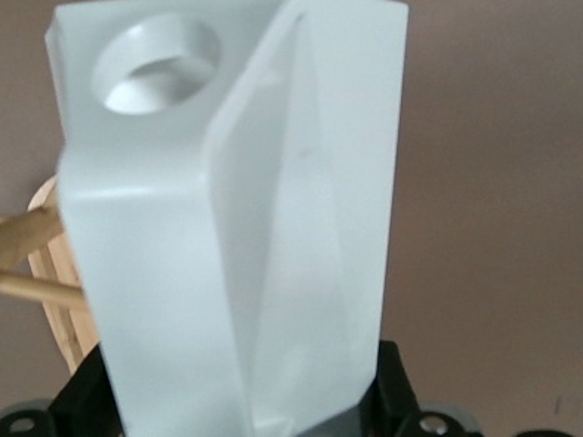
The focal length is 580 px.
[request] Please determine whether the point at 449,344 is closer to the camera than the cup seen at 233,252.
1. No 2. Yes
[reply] 1.
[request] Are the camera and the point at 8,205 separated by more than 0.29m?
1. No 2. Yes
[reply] 2.
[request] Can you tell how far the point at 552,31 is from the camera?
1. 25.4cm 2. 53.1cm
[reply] 2.
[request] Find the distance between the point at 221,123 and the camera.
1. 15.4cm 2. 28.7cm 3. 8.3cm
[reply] 3.
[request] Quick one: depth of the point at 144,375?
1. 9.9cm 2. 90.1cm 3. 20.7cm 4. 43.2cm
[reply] 1.
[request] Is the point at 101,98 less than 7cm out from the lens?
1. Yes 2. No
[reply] 2.
